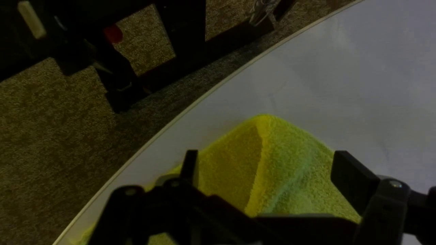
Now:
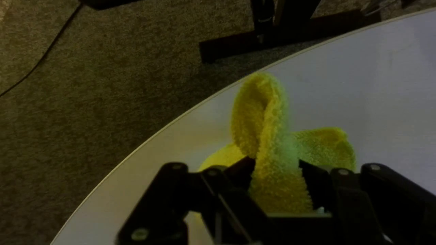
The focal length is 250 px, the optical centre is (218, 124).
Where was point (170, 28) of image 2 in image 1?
[68, 87]
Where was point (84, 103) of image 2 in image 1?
out of view
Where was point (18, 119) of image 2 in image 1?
out of view
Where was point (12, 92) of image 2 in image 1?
out of view
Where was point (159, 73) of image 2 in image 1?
[72, 138]
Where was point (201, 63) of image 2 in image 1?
[116, 113]
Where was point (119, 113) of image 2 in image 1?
[38, 199]
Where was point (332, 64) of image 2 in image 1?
[212, 127]
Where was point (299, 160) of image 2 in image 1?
moved
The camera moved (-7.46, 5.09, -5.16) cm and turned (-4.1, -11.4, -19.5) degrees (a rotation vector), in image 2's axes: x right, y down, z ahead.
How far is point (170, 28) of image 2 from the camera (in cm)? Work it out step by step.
In image 1: (68, 87)
Lens distortion: small
With the camera's turn undone = (68, 87) rotated by (4.1, 11.4, 19.5) degrees = (148, 36)
Shift in x = 148 − 170 = -22 px
Pixels from centre = 148 − 218 = -70 px
Depth = (focal length × move right − pixels from centre × move ahead) ÷ shift = (250 × (-7.46) − (-70) × (-5.16)) ÷ (-22) = (-1865 − 361.2) ÷ (-22) = -2226.2 ÷ (-22) = 101.2 cm
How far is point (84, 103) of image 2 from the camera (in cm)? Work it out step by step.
In image 1: out of view, so can't triangulate
Estimated depth ≈ 113.0 cm
